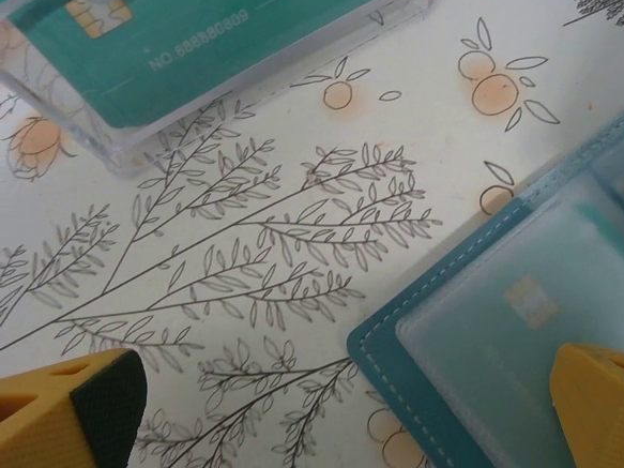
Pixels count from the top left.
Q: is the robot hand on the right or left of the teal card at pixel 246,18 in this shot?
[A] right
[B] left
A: A
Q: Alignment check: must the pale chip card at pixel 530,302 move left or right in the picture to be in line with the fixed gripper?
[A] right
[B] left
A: B
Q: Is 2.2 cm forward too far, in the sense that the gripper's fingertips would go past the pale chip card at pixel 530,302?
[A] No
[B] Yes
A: B
